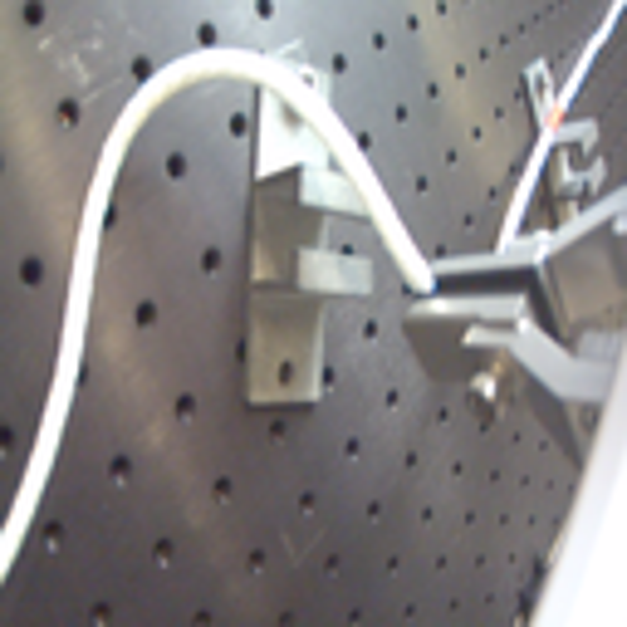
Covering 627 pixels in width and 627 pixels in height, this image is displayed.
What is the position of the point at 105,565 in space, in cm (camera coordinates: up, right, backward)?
(-5.5, -6.3, -13.7)

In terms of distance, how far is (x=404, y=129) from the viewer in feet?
0.68

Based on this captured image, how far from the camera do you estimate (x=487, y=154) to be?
0.808ft

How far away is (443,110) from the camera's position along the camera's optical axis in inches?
8.85

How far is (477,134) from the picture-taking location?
0.24 meters

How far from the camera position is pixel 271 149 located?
0.17 m

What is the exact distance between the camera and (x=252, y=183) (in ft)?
0.54

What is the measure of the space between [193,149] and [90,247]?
0.144ft

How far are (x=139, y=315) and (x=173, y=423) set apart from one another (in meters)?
0.03

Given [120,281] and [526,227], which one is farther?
[526,227]

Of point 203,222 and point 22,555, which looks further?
point 203,222

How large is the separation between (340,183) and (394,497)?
107mm

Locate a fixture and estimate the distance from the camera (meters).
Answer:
(296,271), 0.143 meters

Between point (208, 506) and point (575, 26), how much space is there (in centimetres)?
34.5

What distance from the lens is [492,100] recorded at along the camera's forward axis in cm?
25.0

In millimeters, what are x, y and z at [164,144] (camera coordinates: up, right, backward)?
(39, -46, -146)

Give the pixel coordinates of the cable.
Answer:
[115, 139]

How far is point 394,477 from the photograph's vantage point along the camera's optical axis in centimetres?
20.9

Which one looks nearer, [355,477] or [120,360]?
[120,360]
